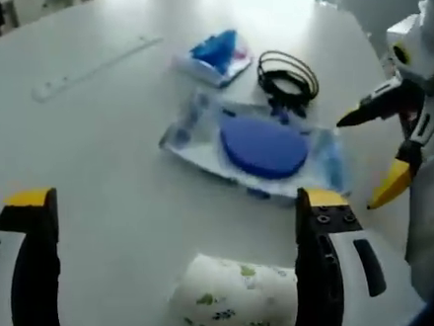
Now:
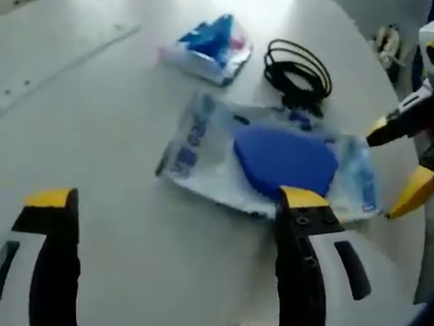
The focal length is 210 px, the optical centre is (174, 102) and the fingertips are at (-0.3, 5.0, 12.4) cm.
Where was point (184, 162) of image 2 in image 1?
[180, 139]
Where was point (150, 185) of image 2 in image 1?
[153, 155]
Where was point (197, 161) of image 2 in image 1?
[190, 139]
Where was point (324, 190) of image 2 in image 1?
[292, 170]
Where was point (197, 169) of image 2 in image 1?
[190, 145]
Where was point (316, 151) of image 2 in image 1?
[290, 140]
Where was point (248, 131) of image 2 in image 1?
[233, 122]
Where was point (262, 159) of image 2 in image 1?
[243, 143]
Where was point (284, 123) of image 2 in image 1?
[266, 118]
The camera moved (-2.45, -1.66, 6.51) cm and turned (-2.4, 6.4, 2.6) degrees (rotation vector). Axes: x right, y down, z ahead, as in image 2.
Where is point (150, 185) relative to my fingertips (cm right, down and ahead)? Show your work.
Same point in image 1: (153, 155)
Lens distortion: too large to triangulate
Estimated depth ≈ 15.3 cm
Right of the camera ≈ -1.9 cm
Down from the camera ≈ 6.4 cm
Offset = (right, down, depth) - fingertips = (-1.9, 6.4, 15.3) - (-0.3, 5.0, 12.4) = (-1.6, 1.4, 2.9) cm
Would the fingertips close on that exact spot? no
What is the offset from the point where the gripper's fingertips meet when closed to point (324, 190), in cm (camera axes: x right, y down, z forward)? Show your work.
Same point in image 1: (292, 170)
Lens distortion: too large to triangulate
Estimated depth ≈ 13.2 cm
Right of the camera ≈ 12.6 cm
Down from the camera ≈ 7.4 cm
Offset = (right, down, depth) - fingertips = (12.6, 7.4, 13.2) - (-0.3, 5.0, 12.4) = (12.9, 2.4, 0.8) cm
Would the fingertips close on that exact spot? no
